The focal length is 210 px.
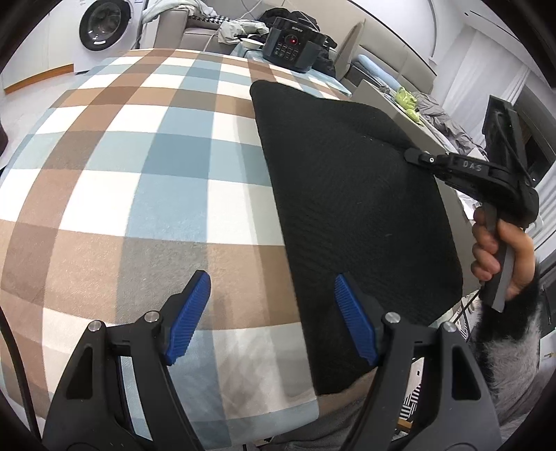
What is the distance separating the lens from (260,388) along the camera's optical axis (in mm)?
117

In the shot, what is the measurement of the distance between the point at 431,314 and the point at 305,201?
0.621 feet

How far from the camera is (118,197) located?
157mm

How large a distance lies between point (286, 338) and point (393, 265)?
124 millimetres

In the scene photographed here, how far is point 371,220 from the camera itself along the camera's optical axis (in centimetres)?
20.2

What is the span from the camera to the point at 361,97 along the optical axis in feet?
3.15

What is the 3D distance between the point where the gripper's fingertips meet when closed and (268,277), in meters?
0.05

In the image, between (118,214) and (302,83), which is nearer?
(118,214)

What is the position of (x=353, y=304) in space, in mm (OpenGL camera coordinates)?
(38, -40, -90)

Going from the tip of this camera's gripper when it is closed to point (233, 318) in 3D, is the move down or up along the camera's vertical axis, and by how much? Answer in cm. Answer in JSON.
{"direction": "down", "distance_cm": 3.9}

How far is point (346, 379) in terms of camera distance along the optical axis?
126mm

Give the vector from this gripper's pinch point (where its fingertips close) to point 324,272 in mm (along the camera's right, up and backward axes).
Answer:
(42, -8, -31)

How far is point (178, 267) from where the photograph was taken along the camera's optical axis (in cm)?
15.0

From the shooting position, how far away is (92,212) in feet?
0.46

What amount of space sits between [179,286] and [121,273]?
4.8 centimetres

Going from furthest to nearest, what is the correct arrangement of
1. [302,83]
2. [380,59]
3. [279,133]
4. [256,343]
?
1. [380,59]
2. [302,83]
3. [279,133]
4. [256,343]

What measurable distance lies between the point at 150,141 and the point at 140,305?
0.18 m

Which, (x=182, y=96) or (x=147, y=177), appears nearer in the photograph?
(x=147, y=177)

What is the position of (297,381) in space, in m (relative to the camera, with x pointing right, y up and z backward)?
(0.020, -0.125, -0.129)

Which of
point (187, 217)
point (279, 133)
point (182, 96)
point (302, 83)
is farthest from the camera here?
point (302, 83)

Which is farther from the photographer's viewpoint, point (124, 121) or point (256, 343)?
point (124, 121)

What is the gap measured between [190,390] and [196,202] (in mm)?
158

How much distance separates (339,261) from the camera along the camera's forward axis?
169 mm

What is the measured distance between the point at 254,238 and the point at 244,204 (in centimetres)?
3.7

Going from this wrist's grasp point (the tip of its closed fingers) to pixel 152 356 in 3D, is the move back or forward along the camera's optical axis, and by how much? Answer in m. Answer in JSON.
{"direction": "back", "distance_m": 0.079}

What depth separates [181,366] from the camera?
0.11 meters

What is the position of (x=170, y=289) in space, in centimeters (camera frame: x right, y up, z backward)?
(-7.4, -5.2, -13.8)
